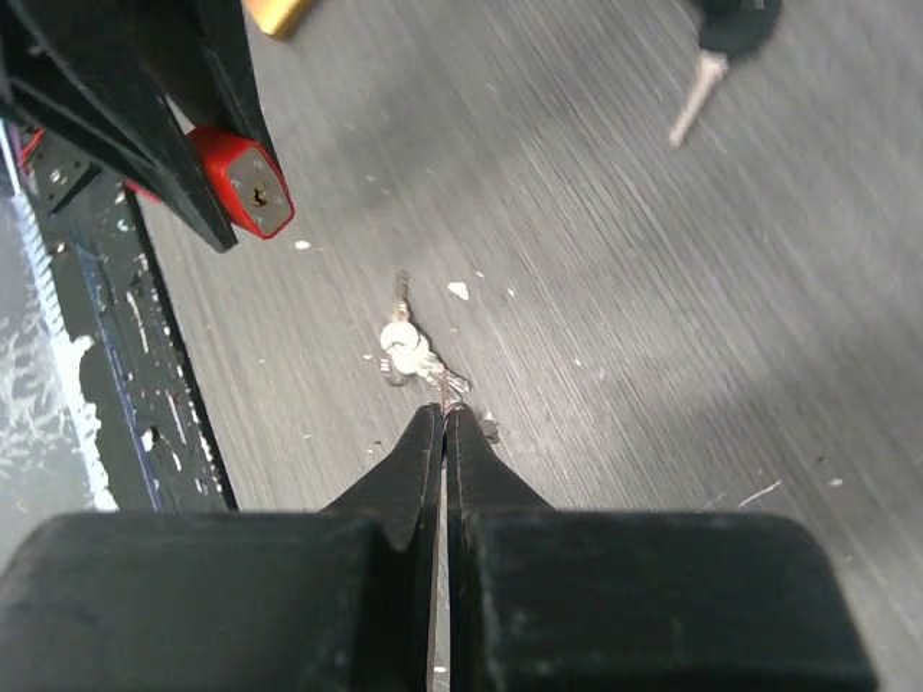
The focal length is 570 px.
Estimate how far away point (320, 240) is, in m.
0.32
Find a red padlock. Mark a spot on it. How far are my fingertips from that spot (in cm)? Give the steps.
Where the fingertips would meet: at (445, 420), depth ~ 14.9 cm
Red padlock: at (248, 183), depth ~ 18.9 cm
Ahead = object depth - fingertip depth = 18.9 - 14.9 = 4.0 cm
Right of the fingertips ~ -6.7 cm
Down from the fingertips ~ -7.4 cm
Total distance = sqrt(ahead**2 + right**2 + down**2) = sqrt(4.0**2 + (-6.7)**2 + (-7.4)**2) = 10.8 cm
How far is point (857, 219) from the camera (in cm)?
20.0
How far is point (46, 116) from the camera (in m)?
0.18
